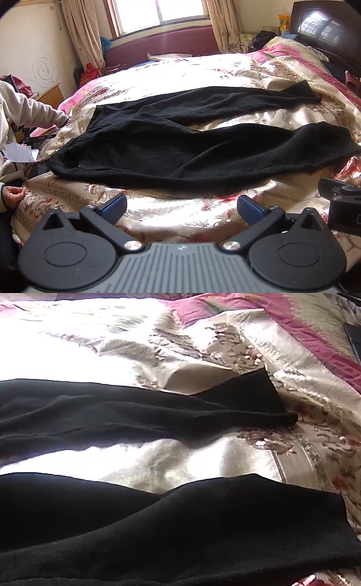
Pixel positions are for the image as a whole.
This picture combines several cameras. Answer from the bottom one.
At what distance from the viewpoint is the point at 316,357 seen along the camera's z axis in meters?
0.74

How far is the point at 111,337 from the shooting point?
0.84m

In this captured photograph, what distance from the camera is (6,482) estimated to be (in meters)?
0.36

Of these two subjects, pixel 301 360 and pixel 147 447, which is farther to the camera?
pixel 301 360

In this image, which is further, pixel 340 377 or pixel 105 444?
pixel 340 377

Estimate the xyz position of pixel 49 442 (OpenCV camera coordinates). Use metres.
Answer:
(-0.158, 0.001, 0.479)

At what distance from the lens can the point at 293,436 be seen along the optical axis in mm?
541

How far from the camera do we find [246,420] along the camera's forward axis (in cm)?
56.1

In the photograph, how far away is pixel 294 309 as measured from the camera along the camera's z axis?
0.93 m

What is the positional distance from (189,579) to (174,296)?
2111 mm

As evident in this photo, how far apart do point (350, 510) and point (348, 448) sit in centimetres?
11.2

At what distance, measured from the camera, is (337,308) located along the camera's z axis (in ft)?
3.29

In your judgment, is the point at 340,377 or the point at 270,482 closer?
the point at 270,482

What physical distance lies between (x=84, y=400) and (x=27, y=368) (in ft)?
0.66

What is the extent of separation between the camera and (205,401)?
2.037ft

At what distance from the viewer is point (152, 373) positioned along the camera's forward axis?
722 mm

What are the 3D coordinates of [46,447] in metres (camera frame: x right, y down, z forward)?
(-0.160, 0.007, 0.476)

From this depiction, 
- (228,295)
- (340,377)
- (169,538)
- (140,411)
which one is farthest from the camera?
(228,295)

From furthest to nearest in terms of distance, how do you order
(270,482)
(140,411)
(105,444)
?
1. (140,411)
2. (105,444)
3. (270,482)

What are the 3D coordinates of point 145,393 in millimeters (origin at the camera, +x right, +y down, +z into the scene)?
(-50, -71, 614)

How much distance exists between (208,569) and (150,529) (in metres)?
0.06

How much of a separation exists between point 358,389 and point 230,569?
486 mm

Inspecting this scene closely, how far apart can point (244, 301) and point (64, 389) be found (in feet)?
1.94
